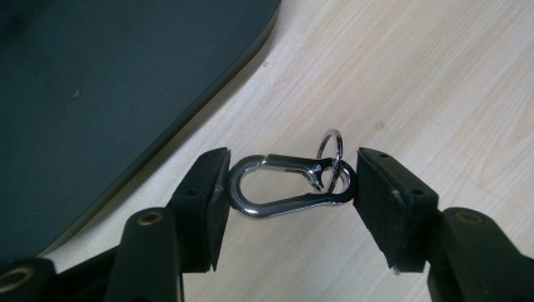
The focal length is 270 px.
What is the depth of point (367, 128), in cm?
18.0
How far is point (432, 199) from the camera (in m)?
0.069
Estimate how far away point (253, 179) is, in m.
0.172
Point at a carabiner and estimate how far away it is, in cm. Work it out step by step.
Position in the image: (306, 166)
Edges: (227, 186), (357, 186)
Apparent size = 357 - 227 = 130 px
Physical size ≈ 4.6 cm
Distance from the camera = focal length × physical size / apparent size = 270 × 4.6 / 130 = 9.6 cm
